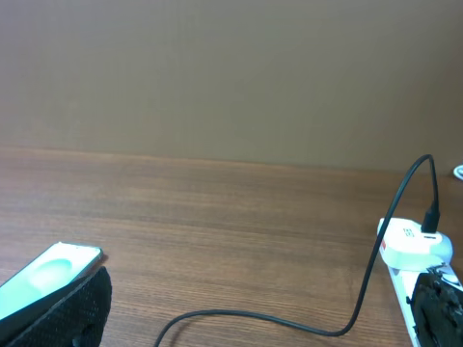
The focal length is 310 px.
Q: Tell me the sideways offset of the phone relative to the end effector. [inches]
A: 9.0 left
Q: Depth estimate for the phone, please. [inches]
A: 14.2
